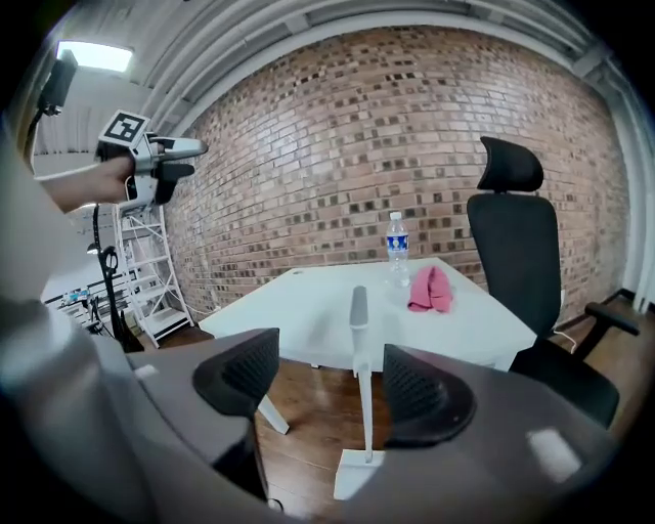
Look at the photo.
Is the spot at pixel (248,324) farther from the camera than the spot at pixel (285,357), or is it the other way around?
the spot at pixel (248,324)
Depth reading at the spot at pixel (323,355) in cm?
roughly 24.0 cm
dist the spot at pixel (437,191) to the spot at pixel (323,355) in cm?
roughly 77.5 cm
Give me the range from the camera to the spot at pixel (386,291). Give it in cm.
roughly 43.7 cm
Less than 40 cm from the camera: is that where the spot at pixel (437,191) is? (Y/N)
N
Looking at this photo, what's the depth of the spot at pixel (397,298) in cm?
roughly 38.2 cm
